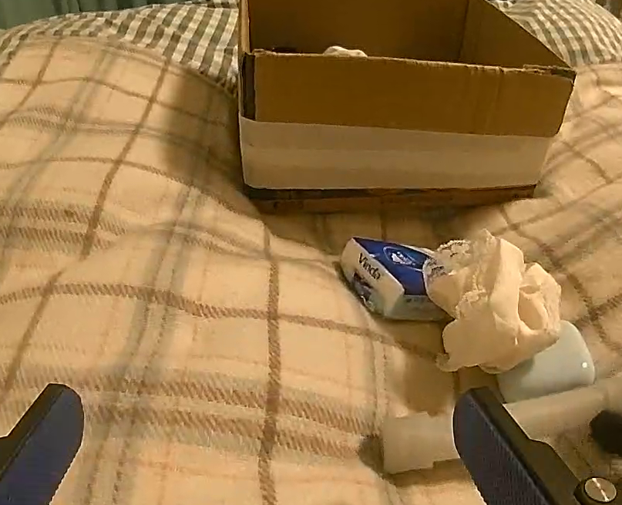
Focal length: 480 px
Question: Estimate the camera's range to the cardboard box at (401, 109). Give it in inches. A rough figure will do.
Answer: Somewhere near 10 inches.

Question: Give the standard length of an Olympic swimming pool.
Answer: 50 metres

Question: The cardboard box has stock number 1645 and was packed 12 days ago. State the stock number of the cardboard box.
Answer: The stock number of the cardboard box is 1645.

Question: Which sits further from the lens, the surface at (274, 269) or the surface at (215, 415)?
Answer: Looks like the surface at (274, 269).

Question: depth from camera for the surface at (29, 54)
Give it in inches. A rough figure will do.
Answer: Estimated at 12 inches.

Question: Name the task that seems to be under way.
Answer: Putting items into a box

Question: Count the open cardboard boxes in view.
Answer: There is one open cardboard box.

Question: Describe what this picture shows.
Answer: A gripper's two dark fingers are over a plaid blanket where a blue and white packet, a crumpled cream-coloured item and a few pale objects lie in front of a cardboard box.

